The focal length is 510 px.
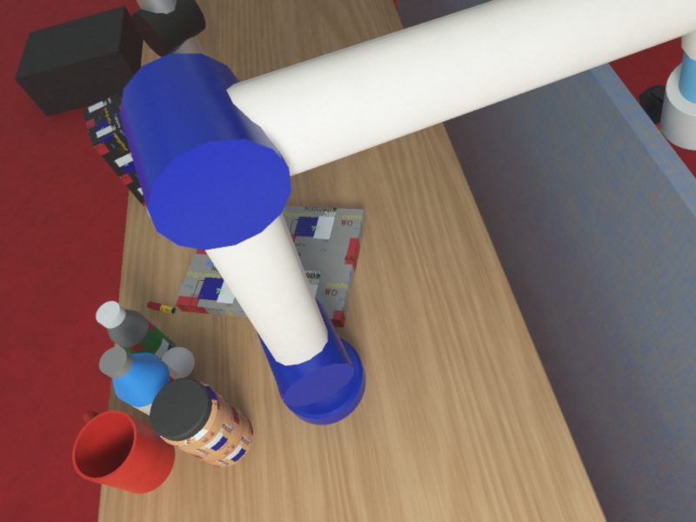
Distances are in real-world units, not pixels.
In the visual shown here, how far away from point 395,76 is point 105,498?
60.8cm

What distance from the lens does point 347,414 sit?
0.62 metres

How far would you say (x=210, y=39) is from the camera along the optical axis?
1.12 metres

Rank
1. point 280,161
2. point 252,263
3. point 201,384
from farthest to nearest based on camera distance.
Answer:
point 201,384 → point 252,263 → point 280,161

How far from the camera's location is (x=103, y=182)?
1.93 metres

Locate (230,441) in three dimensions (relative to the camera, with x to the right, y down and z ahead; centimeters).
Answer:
(-13.2, 20.2, 56.9)

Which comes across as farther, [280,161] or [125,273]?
[125,273]

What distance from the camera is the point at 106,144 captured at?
30.21 inches

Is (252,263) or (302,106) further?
(252,263)

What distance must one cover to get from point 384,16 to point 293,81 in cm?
86.1

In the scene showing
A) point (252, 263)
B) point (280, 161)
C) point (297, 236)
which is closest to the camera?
point (280, 161)

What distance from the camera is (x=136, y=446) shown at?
21.90 inches

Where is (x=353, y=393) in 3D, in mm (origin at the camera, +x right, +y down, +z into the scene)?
(7, 157, 603)

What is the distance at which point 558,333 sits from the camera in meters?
0.83

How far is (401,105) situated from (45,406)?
61.06 inches

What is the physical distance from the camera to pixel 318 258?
72.7 cm

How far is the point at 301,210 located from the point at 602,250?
418mm

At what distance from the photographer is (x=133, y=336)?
629mm

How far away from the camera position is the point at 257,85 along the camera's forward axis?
29.5cm

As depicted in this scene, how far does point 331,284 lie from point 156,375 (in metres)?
0.25

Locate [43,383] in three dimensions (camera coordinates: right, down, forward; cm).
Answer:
(-89.9, 36.1, 150.4)

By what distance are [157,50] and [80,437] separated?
632 millimetres

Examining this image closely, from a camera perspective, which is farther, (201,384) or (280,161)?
(201,384)
